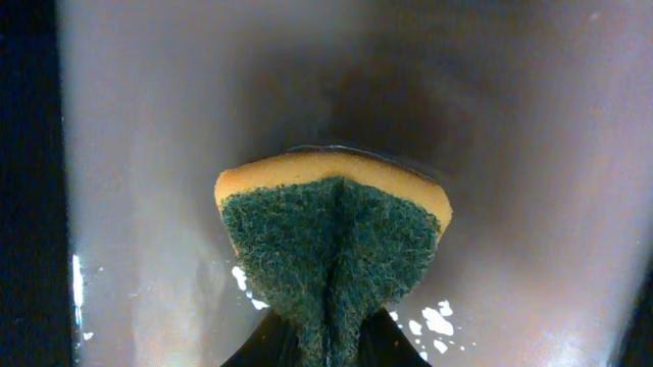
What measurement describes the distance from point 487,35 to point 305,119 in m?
0.051

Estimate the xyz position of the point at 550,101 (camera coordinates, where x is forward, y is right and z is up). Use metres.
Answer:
(0.085, 0.057, 0.021)

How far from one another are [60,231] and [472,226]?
125mm

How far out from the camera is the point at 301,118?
0.301 feet

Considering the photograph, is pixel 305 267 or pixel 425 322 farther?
pixel 425 322

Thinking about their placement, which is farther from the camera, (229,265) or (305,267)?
(229,265)

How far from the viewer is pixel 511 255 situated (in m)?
0.094

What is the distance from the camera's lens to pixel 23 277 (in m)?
0.095

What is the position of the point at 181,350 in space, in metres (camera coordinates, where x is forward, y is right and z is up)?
(0.112, -0.051, -0.057)

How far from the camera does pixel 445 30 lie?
3.29 inches

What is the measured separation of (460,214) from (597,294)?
1.82 inches

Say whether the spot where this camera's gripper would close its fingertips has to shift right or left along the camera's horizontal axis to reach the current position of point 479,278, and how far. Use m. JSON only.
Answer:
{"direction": "right", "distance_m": 0.045}

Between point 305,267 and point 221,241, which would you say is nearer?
point 305,267

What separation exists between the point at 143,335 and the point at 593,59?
0.157 metres

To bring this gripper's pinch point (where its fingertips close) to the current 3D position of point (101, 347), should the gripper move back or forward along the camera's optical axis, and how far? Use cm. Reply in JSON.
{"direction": "forward", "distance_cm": 1.9}

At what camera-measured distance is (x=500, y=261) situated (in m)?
0.095

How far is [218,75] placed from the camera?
0.091 m

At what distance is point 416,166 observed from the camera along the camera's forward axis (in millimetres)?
91

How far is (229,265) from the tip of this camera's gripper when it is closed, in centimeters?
3.3

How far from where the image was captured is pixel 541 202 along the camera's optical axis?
0.090 metres

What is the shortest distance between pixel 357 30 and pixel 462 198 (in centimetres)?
5.3

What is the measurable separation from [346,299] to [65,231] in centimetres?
9.2

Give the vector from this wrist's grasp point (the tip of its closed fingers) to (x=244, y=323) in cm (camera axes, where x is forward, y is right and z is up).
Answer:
(1.2, -2.7, -1.2)

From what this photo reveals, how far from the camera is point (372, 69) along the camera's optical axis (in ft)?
0.286

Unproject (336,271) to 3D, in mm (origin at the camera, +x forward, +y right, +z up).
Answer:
(80, 2, -21)
